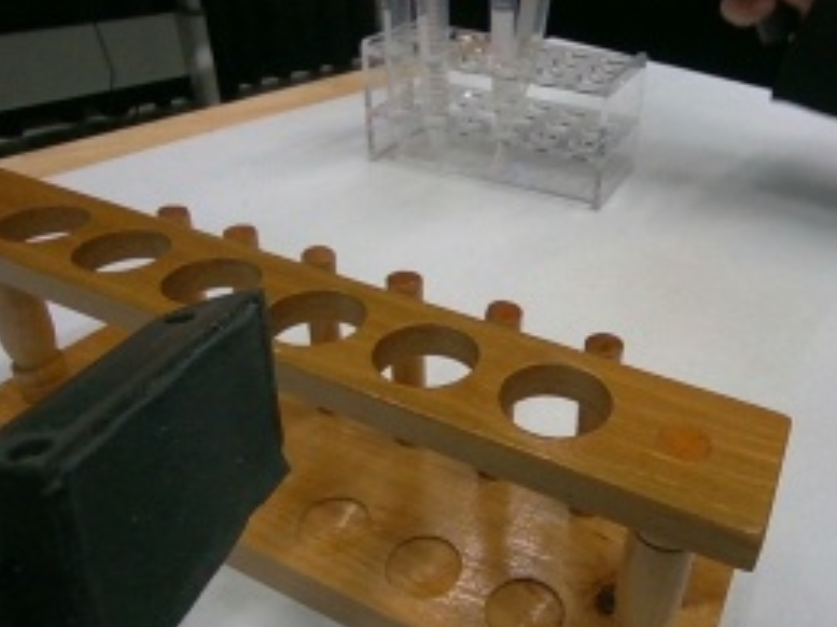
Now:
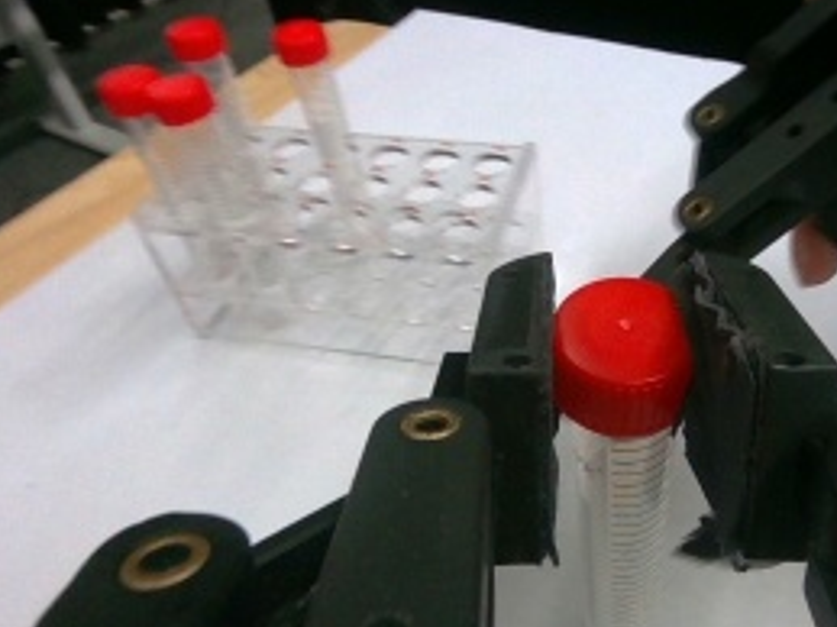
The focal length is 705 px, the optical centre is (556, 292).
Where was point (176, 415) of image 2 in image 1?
[351, 189]
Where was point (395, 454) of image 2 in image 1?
on the gripper
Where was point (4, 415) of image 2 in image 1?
[230, 172]
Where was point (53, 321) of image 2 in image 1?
[266, 138]
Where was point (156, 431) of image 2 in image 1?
[337, 193]
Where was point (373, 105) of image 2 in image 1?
hidden
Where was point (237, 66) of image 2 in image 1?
hidden
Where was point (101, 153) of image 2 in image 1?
hidden
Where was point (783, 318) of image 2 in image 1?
on the gripper
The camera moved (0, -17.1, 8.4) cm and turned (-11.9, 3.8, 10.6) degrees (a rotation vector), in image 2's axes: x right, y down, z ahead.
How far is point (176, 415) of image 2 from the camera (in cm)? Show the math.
Same point in image 1: (351, 189)
Lens distortion: small
Without the rotation = (351, 189) rotated by (11.9, -3.8, -10.6) degrees = (257, 77)
Disparity in y = 77 - 415 = -338 px
Pixels from centre = 77 - 292 = -215 px
Depth = (focal length × move down - pixels from centre × move ahead) / disparity = (705 × (-17.1) - (-215) × 8.4) / (-338) = (-12055.5 - (-1806)) / (-338) = -10249.5 / (-338) = 30.3 cm
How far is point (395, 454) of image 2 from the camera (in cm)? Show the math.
Same point in image 1: it moves with the camera, so can't triangulate
Depth ≈ 6.5 cm
